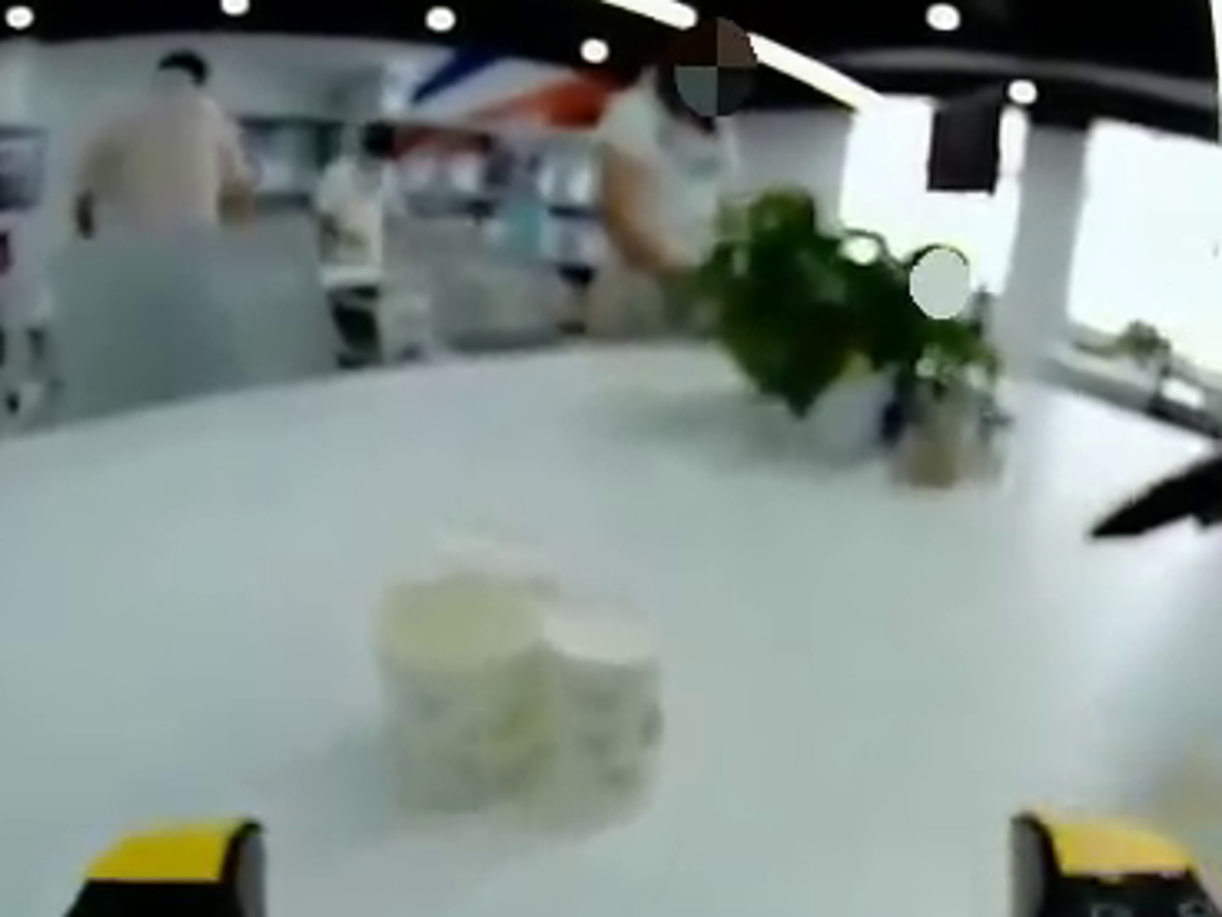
What's the end-to-end length of the paper cup at x=456, y=636? Give it in inches. Roughly is fine. Answer: 4
